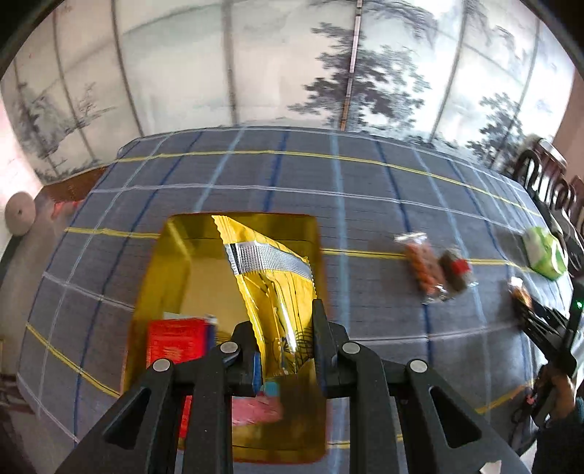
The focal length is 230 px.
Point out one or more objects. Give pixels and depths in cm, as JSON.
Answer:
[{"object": "red packet", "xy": [177, 339], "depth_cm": 15.8}, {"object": "red label", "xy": [462, 265], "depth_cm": 22.2}, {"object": "yellow foil snack packet", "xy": [272, 287], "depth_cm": 9.7}, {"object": "open gold toffee tin", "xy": [182, 255], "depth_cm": 25.9}, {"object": "orange snack packet", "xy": [419, 264], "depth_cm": 24.5}]

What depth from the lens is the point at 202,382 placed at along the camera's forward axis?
0.056 meters

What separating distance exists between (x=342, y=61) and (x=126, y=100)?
97.7 cm

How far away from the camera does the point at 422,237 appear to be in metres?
0.274

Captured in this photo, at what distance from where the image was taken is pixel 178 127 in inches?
34.29

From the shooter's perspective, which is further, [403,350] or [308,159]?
[308,159]

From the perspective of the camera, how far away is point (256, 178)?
353 mm

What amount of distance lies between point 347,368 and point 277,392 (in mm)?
121

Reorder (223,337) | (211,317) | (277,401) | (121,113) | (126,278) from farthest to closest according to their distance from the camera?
1. (121,113)
2. (126,278)
3. (223,337)
4. (211,317)
5. (277,401)

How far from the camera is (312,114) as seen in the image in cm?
84.1

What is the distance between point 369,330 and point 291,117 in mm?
928

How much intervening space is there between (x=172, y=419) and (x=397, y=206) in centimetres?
36.7

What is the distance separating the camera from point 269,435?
152 millimetres

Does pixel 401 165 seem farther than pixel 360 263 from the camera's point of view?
Yes

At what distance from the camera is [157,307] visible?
8.20 inches

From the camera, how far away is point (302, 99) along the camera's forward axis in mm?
788

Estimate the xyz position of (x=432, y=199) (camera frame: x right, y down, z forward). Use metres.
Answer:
(0.256, -0.087, 0.343)

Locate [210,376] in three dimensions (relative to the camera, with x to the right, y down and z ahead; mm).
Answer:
(-26, 41, 60)
